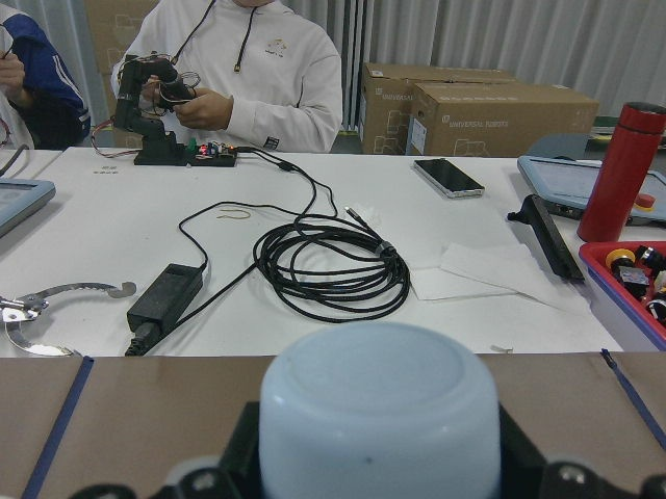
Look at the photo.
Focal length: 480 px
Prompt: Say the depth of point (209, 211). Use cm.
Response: 81.7cm

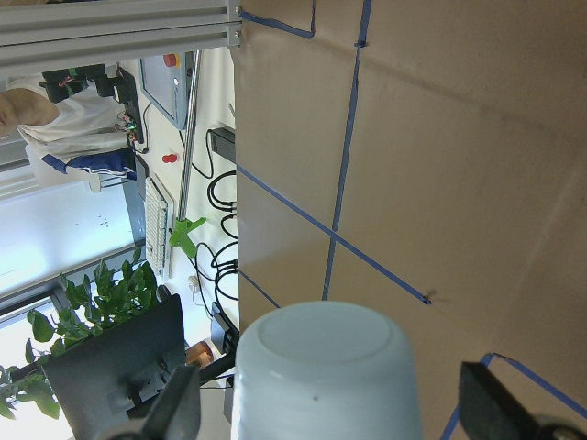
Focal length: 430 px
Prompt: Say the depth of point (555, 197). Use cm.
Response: 35.2cm

